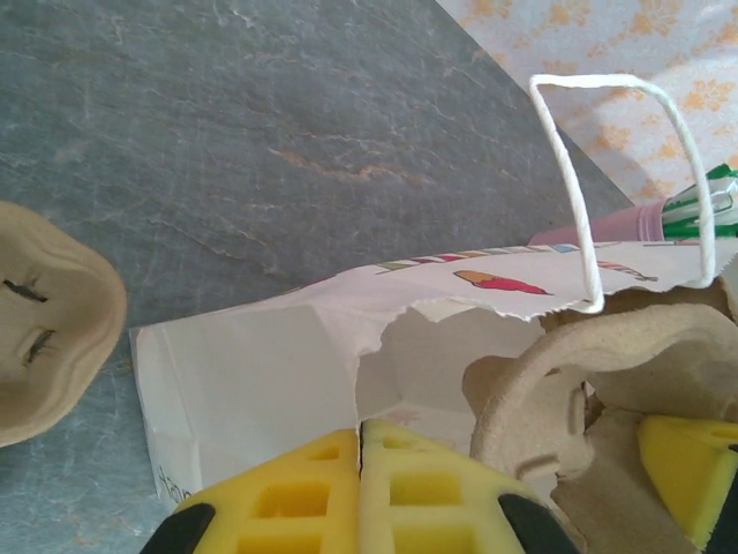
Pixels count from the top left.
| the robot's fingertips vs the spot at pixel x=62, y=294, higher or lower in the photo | Lower. |
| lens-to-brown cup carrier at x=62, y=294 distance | 251 millimetres. |
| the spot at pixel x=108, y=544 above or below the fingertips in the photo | Below. |
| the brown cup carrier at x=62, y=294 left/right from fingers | 171 millimetres left. |
